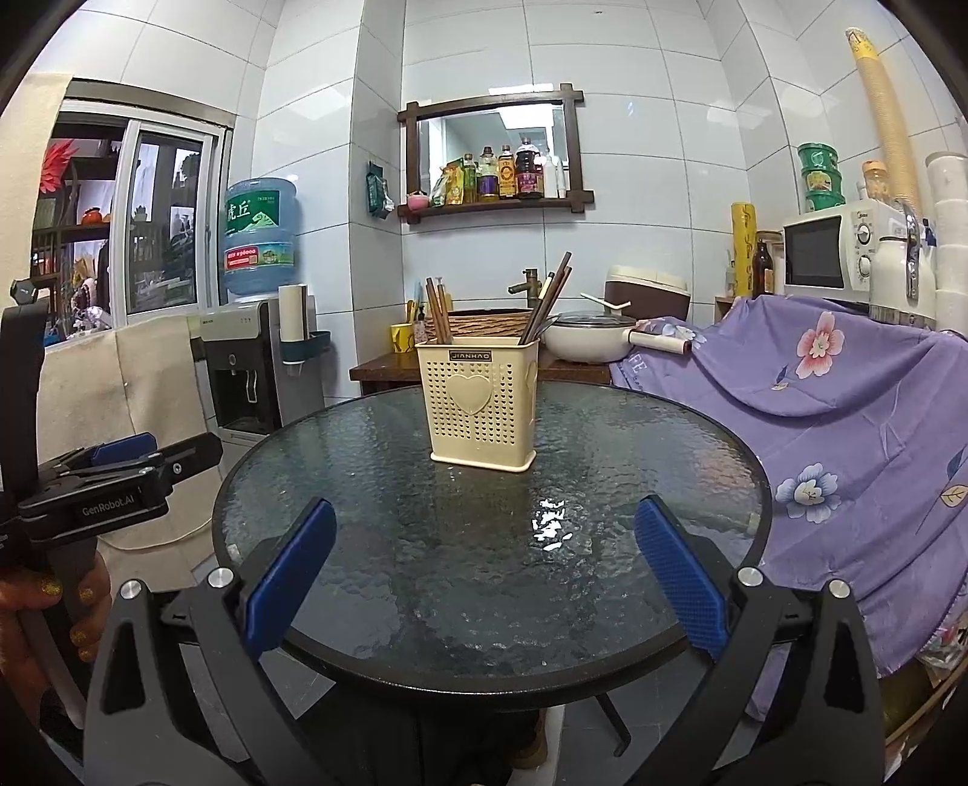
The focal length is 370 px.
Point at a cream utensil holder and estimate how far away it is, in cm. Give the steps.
Pixel: (478, 380)
Endpoints: (424, 401), (534, 405)
Apparent size = √((534 - 424)² + (405 - 401)²) = 110 px
Actual size ≈ 13.7 cm
Depth = focal length × actual size / apparent size = 370 × 13.7 / 110 = 46.1 cm
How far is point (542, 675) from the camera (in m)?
0.176
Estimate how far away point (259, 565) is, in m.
0.075
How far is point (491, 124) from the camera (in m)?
1.254
